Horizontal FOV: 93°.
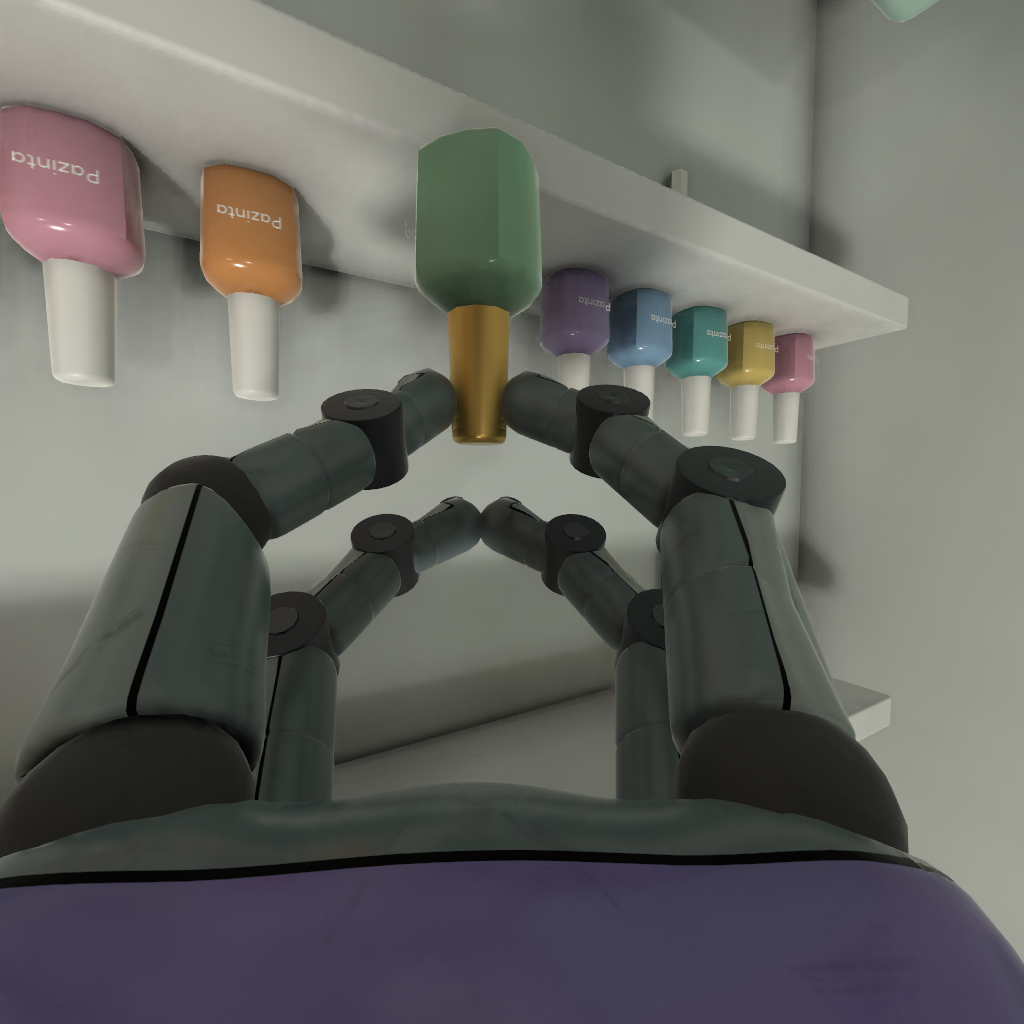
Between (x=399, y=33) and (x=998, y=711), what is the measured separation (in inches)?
20.71

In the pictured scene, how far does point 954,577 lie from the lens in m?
0.34

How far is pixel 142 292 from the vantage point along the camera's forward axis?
188 millimetres

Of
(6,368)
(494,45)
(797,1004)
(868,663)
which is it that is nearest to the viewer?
(797,1004)

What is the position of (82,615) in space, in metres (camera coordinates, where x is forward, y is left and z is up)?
(0.183, 0.161, -0.039)

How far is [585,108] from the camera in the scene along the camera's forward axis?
11.43 inches

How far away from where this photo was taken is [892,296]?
0.29 m

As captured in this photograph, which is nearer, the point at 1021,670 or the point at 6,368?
the point at 6,368

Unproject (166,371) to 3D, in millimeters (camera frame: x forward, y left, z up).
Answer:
(193, 136, 55)

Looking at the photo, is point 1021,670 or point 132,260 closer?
point 132,260

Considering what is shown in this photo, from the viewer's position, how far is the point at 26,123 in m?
0.12

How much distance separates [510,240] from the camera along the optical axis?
0.355 ft

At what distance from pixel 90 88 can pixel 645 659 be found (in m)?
0.19

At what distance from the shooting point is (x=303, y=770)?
0.08m

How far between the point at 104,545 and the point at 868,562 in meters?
0.48

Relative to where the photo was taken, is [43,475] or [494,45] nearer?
[43,475]

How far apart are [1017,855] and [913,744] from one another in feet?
0.24

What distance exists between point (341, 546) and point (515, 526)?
0.419 feet

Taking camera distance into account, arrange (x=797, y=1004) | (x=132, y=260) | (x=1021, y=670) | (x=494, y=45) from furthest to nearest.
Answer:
(x=1021, y=670) → (x=494, y=45) → (x=132, y=260) → (x=797, y=1004)

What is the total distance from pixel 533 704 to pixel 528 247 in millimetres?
250

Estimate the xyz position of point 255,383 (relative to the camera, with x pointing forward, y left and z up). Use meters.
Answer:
(0.158, 0.083, 0.042)

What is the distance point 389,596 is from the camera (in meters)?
0.12

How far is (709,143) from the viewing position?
1.139 feet
